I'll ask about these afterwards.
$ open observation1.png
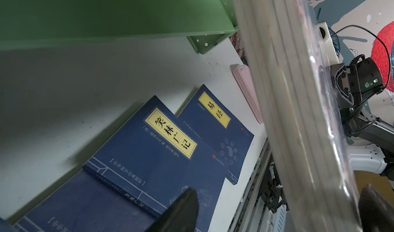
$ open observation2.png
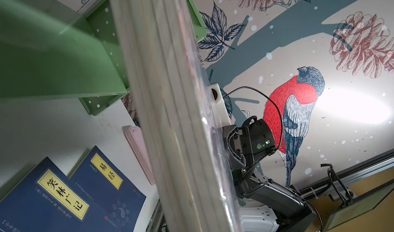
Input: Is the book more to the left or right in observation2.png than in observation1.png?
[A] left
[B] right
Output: [A] left
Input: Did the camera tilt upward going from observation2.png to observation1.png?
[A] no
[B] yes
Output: [A] no
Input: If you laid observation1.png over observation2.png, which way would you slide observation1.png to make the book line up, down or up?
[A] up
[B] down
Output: [B] down
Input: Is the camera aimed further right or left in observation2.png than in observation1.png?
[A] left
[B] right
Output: [B] right
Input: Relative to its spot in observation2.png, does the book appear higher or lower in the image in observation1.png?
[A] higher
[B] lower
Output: [A] higher
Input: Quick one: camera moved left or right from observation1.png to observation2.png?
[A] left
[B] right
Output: [B] right
